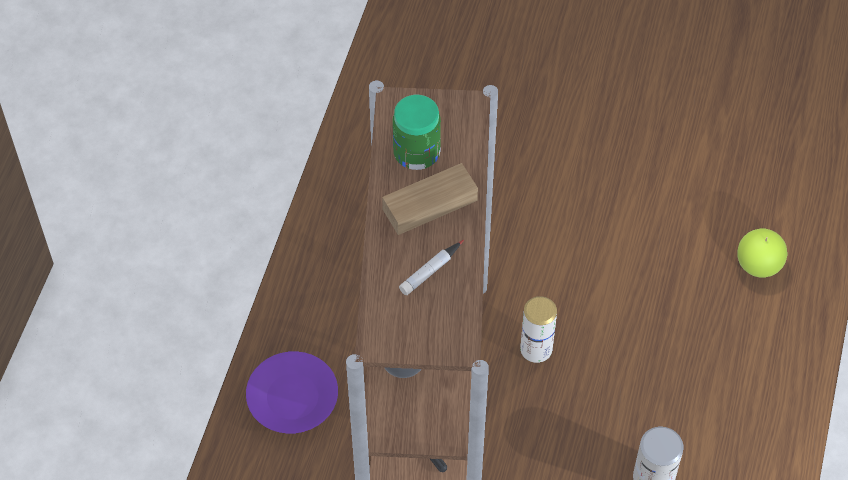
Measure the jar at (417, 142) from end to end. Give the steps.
True size: about 10.7 cm
Opposite edges: (417, 95), (417, 169)
Apparent size = 169 - 95 = 74 px
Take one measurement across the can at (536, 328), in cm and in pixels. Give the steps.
True size: about 5.1 cm
Opposite edges: (522, 327), (554, 331)
Apparent size = sqrt((554 - 522)^2 + (331 - 327)^2) = 32 px
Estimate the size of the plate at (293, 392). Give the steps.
True size: about 14.8 cm
Opposite edges: (246, 392), (337, 392)
Apparent size = 337 - 246 = 91 px
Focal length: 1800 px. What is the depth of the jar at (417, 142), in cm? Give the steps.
Distance from the camera = focal length * true size / apparent size = 1800 * 10.7 / 74 = 260.3 cm
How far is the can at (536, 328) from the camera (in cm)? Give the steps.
Distance from the camera = focal length * true size / apparent size = 1800 * 5.1 / 32 = 286.9 cm
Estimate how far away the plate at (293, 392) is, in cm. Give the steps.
Distance from the camera = focal length * true size / apparent size = 1800 * 14.8 / 91 = 292.7 cm
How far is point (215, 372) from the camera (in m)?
3.936
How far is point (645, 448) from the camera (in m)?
2.760
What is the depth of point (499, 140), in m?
3.217
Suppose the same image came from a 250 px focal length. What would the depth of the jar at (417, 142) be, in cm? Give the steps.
Distance from the camera = focal length * true size / apparent size = 250 * 10.7 / 74 = 36.1 cm
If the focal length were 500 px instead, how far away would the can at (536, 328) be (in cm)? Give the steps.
Distance from the camera = focal length * true size / apparent size = 500 * 5.1 / 32 = 79.7 cm
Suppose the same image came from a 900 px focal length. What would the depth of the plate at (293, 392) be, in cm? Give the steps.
Distance from the camera = focal length * true size / apparent size = 900 * 14.8 / 91 = 146.4 cm
